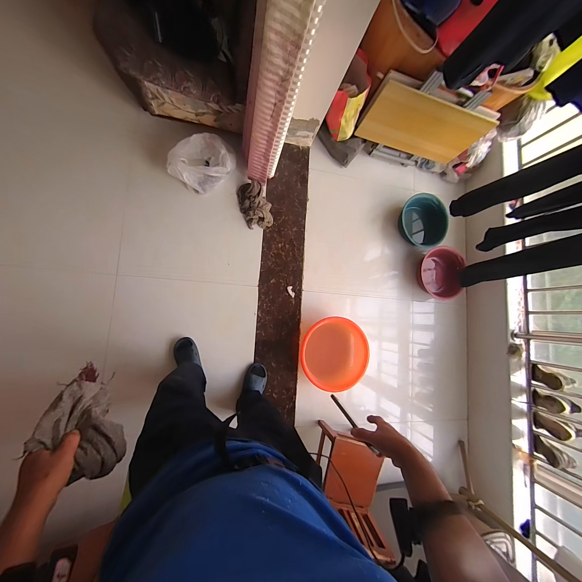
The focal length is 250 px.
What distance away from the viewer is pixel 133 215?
133.0 cm

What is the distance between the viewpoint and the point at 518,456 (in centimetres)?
152.6

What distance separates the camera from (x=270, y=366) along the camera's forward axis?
1437 mm

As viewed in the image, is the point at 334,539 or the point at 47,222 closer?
the point at 334,539

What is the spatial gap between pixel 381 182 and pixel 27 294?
2.37m

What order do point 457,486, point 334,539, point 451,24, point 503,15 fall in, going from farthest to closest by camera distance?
point 457,486, point 451,24, point 503,15, point 334,539

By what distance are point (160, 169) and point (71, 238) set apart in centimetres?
67.1

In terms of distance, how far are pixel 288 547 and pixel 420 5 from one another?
1826 millimetres

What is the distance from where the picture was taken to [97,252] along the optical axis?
1347 mm

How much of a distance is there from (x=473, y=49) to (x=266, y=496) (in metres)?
1.14

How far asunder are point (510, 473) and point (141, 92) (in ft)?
9.95

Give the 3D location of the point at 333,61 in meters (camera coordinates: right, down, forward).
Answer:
(0.190, -1.034, 1.122)

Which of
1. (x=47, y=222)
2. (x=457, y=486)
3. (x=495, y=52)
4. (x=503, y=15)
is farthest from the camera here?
(x=457, y=486)

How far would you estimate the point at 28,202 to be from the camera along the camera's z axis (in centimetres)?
137.2

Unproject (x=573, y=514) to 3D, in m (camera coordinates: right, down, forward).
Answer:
(1.474, 1.170, 1.303)

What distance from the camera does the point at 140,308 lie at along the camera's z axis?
1.34 metres

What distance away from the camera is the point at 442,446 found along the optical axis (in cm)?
201.2

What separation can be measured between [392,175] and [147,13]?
5.244ft

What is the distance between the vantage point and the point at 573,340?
1312 millimetres

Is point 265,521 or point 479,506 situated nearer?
point 265,521

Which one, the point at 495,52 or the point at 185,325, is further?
the point at 185,325

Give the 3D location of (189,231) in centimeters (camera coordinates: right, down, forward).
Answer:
(-57.5, -34.0, 141.8)

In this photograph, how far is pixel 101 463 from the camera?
0.47m
